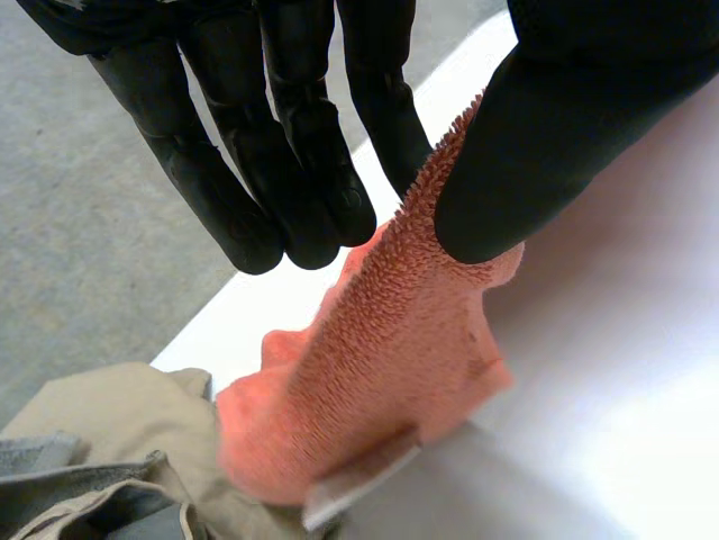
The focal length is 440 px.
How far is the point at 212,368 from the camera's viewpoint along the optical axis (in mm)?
557

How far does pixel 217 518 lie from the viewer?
0.29 metres

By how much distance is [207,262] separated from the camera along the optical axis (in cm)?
69.6

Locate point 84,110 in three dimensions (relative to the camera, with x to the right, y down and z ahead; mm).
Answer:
(-362, -214, 574)

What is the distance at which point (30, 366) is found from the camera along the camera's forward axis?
0.59 m

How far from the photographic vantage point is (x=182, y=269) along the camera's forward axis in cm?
67.7

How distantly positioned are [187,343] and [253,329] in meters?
0.15

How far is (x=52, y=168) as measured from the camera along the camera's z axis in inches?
22.26

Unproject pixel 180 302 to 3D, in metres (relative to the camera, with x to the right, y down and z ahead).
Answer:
(-0.280, 0.044, 0.684)

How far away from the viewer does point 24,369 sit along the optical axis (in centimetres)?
58.7

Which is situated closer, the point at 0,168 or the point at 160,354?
the point at 0,168

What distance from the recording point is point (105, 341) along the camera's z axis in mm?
635

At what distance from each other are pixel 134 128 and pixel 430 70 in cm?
56.4

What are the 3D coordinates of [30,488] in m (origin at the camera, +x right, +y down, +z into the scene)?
(-0.175, 0.114, 0.232)

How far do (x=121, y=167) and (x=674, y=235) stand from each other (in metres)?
0.64

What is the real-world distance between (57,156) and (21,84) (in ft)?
0.29

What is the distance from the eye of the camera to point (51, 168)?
565 mm

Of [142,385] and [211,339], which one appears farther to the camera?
[211,339]

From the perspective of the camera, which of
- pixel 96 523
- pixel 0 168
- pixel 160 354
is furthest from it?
pixel 160 354

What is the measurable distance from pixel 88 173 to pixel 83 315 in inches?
7.71

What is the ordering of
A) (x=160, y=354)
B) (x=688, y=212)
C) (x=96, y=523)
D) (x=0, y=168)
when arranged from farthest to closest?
(x=160, y=354) > (x=0, y=168) > (x=688, y=212) > (x=96, y=523)

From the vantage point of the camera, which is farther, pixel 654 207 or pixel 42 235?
pixel 42 235

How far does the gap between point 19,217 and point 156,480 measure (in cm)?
44.3
